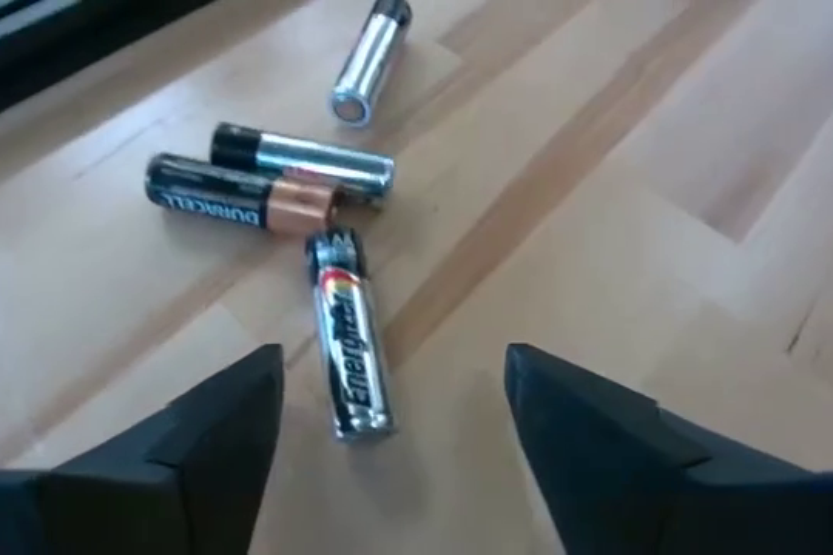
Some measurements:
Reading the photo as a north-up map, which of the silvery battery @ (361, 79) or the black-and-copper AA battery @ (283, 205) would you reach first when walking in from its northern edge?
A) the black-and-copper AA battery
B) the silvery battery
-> B
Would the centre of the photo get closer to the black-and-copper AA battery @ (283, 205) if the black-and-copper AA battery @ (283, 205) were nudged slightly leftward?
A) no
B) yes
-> A
